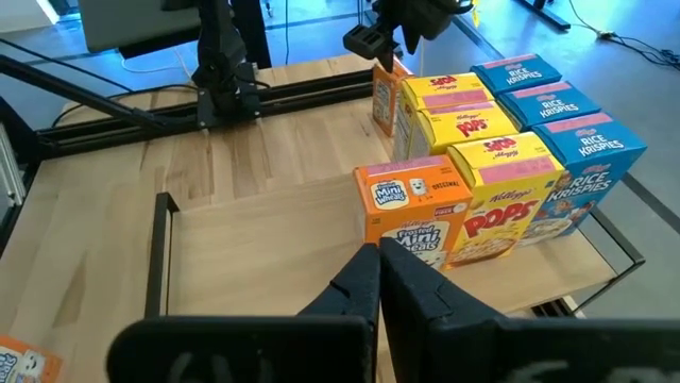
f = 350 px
distance the point at (x=626, y=213) and the point at (x=617, y=21)
Report lengths in cm. Answer in JSON.
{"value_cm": 244}
distance from camera to the point at (x=643, y=171)? Report lengths in cm. Answer in JSON.
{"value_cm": 188}
Please report the distance between the lens and the point at (x=525, y=104). Report lengths in cm. Answer in JSON.
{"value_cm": 29}
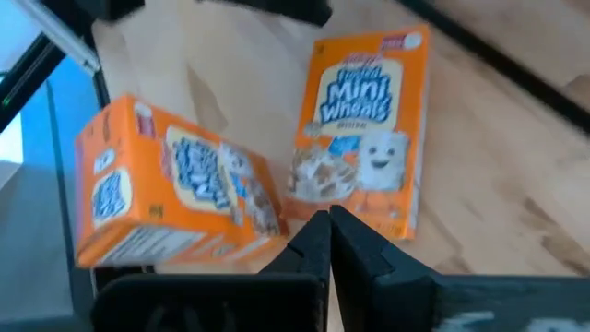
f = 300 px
distance the point at (x=144, y=209) and the point at (x=51, y=104)
Report lengths in cm. Answer in JSON.
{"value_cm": 49}
distance from camera to the point at (x=317, y=171)? Report lengths in cm. Answer in JSON.
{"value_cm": 17}
Please report the distance between the lens and the point at (x=485, y=53). Report lengths in cm. Answer in JSON.
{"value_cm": 19}
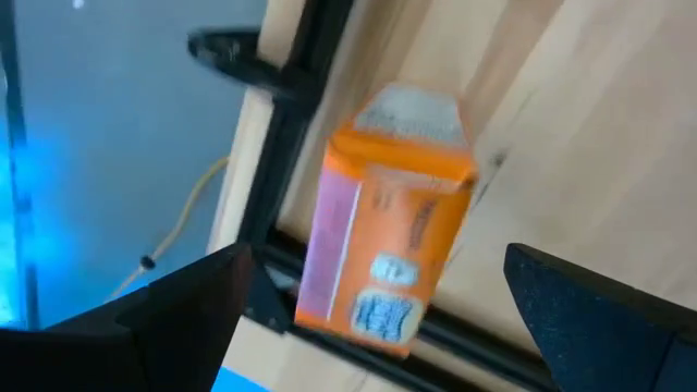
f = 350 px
distance the point at (x=549, y=350) and the point at (x=401, y=94)
Report lengths in cm. Answer in JSON.
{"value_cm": 12}
distance from camera to the point at (x=401, y=94)? Report lengths in cm. Answer in JSON.
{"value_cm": 17}
Please report the distance between the lens and the point at (x=271, y=376). Report lengths in cm. Answer in JSON.
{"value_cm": 34}
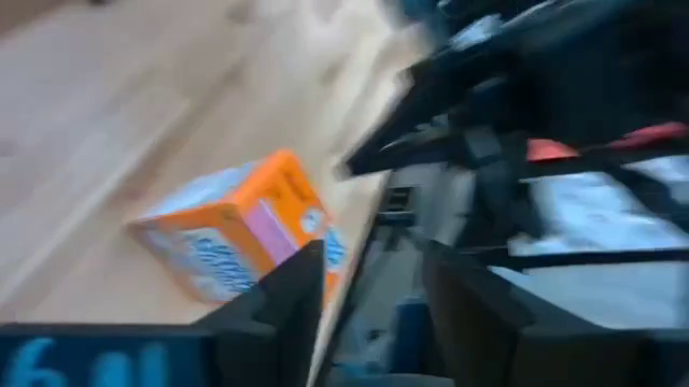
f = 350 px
distance the point at (x=489, y=217) and the point at (x=345, y=126)
Report lengths in cm. Answer in JSON.
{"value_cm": 22}
distance from camera to the point at (x=137, y=171)? Report lengths in cm. Answer in JSON.
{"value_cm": 22}
Please report the distance between the lens and the point at (x=359, y=256). Report lengths in cm. Answer in JSON.
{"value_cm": 39}
